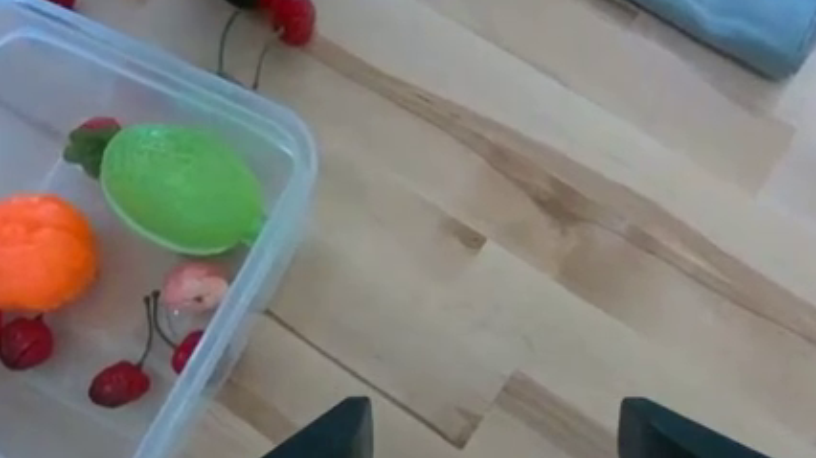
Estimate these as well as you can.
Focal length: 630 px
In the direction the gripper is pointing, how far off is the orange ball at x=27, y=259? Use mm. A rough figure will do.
149 mm
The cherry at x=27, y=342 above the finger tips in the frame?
Yes
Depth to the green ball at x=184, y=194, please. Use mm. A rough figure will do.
249 mm
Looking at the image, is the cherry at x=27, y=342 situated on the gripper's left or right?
Left
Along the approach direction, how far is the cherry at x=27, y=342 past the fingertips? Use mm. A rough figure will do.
150 mm
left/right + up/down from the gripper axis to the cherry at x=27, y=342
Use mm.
Left by 194 mm / down by 47 mm
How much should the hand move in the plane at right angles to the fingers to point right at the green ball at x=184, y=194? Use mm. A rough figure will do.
Left by 118 mm / up by 15 mm
